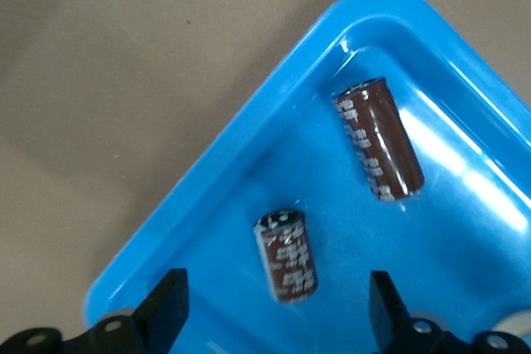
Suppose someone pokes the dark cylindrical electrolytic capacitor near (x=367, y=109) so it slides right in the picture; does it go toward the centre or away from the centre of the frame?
away from the centre
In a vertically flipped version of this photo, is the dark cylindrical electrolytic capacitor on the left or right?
right
